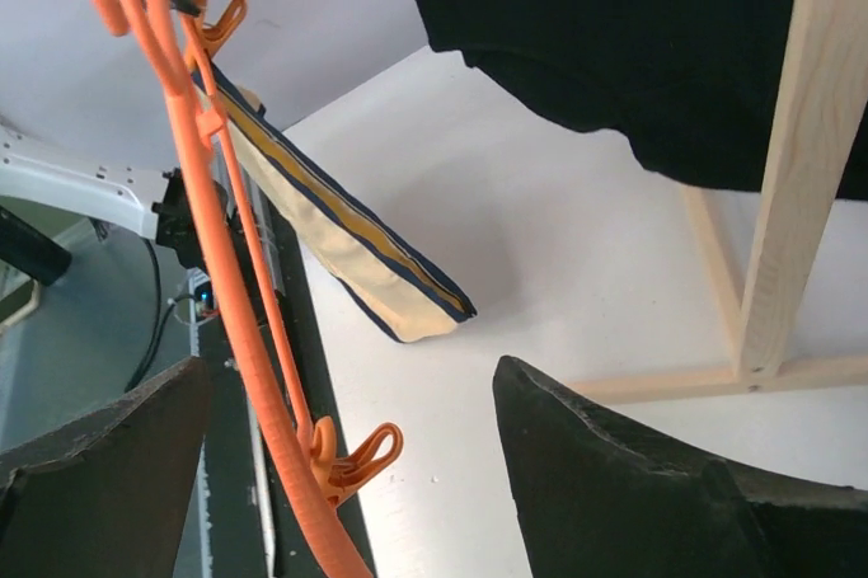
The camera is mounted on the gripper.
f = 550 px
Give the pixel coordinates of the wooden rack.
column 786, row 191

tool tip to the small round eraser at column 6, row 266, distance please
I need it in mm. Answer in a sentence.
There isn't a small round eraser in this view.

